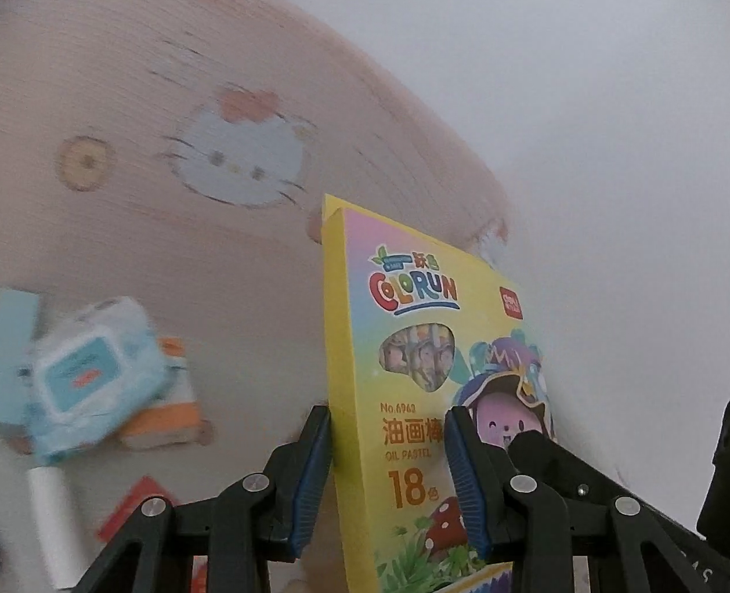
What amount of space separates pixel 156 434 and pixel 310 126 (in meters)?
0.411

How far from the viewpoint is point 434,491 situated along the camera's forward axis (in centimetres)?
11.4

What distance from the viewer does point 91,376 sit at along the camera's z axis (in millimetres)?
244

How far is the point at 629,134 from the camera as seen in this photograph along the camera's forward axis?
0.503 metres

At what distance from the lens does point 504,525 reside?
63 millimetres

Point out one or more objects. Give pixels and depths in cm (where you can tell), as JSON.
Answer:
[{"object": "white tube", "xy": [54, 525]}, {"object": "wipes pack", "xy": [92, 368], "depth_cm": 24.8}, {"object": "pink cartoon-print sheet", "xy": [141, 112], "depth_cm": 29.7}, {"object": "pastel box", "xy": [432, 402], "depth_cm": 13.1}]

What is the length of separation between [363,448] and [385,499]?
19mm

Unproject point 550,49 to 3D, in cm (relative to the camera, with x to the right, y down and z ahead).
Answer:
(36.8, -53.3, 53.9)

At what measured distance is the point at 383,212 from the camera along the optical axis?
0.560 m

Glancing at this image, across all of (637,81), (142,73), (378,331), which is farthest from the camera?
(637,81)

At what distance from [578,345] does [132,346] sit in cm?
64.4

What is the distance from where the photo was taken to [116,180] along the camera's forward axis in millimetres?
318

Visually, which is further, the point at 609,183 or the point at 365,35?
the point at 609,183

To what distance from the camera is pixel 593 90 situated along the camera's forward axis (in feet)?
1.779

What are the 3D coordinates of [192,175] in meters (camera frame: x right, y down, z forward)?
(-0.211, -0.149, 0.381)

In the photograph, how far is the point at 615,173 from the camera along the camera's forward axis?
0.531m

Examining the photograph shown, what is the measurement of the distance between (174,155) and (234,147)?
0.075 metres

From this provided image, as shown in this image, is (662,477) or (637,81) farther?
(637,81)
